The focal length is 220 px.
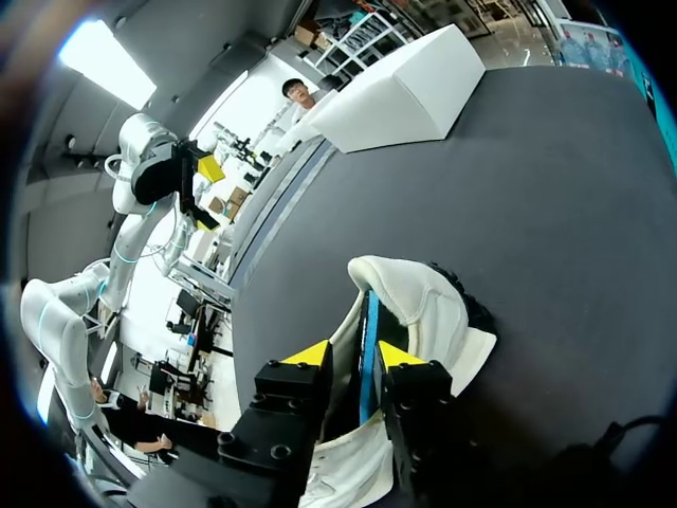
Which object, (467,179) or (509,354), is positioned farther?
(467,179)

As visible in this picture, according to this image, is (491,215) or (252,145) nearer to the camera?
(491,215)

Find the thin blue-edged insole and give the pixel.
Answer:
[371, 318]

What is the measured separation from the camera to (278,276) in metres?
0.524

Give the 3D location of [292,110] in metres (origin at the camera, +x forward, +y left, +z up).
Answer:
(3.320, 1.143, 2.776)

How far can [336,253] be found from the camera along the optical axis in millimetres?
375

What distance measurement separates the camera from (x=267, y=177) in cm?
211.2

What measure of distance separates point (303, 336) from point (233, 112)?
15.670ft

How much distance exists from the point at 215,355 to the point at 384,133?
4705mm

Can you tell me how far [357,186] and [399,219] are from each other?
0.183 meters

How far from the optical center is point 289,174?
45.18 inches

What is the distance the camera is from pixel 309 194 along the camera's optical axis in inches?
25.76

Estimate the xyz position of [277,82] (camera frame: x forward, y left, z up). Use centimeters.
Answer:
(326.6, 157.3, 366.8)

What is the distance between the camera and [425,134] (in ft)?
1.069

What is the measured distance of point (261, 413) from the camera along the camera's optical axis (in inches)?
2.37

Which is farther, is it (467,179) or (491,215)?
(467,179)

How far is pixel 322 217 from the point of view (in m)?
0.494

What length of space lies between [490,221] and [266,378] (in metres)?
0.230
